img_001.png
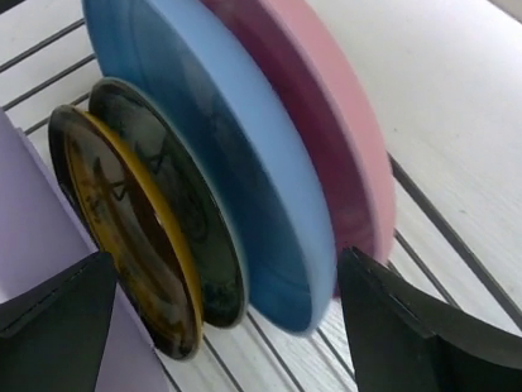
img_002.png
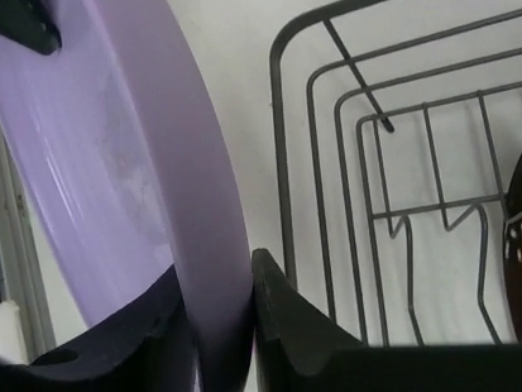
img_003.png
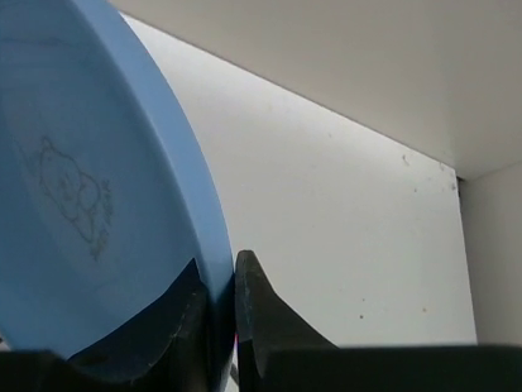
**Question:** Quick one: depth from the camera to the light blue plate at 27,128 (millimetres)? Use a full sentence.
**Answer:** Along the camera's viewing axis, the light blue plate at 27,128 is 189 mm out.

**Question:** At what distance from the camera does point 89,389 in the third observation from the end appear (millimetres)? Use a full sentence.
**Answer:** The range from the camera to point 89,389 in the third observation from the end is 123 mm.

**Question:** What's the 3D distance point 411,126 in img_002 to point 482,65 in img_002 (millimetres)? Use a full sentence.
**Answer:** The vector from point 411,126 in img_002 to point 482,65 in img_002 has a length of 55 mm.

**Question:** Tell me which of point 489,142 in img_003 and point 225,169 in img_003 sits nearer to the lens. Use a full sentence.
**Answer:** Between point 489,142 in img_003 and point 225,169 in img_003, the one more in the foreground is point 225,169 in img_003.

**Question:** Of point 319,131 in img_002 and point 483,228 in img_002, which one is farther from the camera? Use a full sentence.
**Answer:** Comparing point 483,228 in img_002 with point 319,131 in img_002, the object at greater depth is point 319,131 in img_002.

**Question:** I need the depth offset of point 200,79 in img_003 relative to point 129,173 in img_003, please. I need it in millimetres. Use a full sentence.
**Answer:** Point 200,79 in img_003 sits deeper in the scene than point 129,173 in img_003, by 342 mm.

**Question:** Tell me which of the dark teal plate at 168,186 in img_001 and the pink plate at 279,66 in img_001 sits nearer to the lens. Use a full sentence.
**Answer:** Of the dark teal plate at 168,186 in img_001 and the pink plate at 279,66 in img_001, the camera is closer to the pink plate.

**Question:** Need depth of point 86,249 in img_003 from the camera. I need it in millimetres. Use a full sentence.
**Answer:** By my estimate, point 86,249 in img_003 is 191 mm from the camera.

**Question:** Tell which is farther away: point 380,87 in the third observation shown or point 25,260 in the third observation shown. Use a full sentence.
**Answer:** Between point 380,87 in the third observation shown and point 25,260 in the third observation shown, the one lying at greater depth is point 380,87 in the third observation shown.

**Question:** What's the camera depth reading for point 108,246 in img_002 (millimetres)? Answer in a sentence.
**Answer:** The distance from the camera to point 108,246 in img_002 comes out to 217 mm.

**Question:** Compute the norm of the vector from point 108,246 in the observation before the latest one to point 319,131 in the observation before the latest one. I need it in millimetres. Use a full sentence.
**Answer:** From point 108,246 in the observation before the latest one to point 319,131 in the observation before the latest one it is 177 mm.

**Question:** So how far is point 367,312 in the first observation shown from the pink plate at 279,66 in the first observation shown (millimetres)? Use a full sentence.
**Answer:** The distance of point 367,312 in the first observation shown from the pink plate at 279,66 in the first observation shown is about 94 mm.

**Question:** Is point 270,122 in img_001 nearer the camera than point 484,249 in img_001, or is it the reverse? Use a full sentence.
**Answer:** Out of point 270,122 in img_001 and point 484,249 in img_001, closest to the camera is point 270,122 in img_001.

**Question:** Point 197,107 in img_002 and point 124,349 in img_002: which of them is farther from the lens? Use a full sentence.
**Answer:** When point 197,107 in img_002 and point 124,349 in img_002 are compared by camera distance, the farther is point 197,107 in img_002.

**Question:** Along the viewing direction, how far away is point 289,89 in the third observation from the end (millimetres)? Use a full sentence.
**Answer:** Point 289,89 in the third observation from the end appears at a camera distance of 176 mm.

